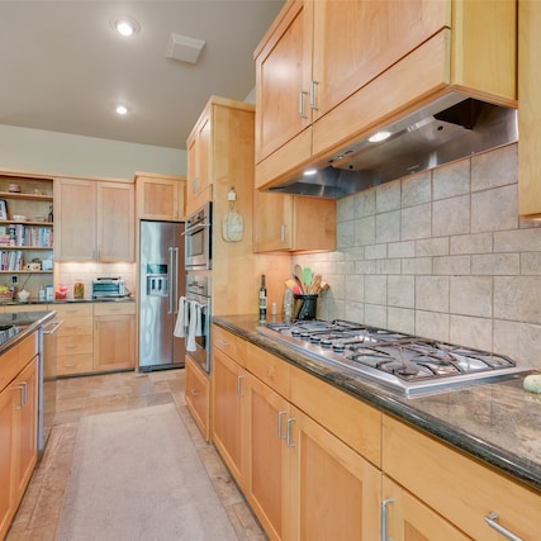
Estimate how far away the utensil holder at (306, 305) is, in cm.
202.7
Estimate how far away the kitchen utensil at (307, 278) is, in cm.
216.8
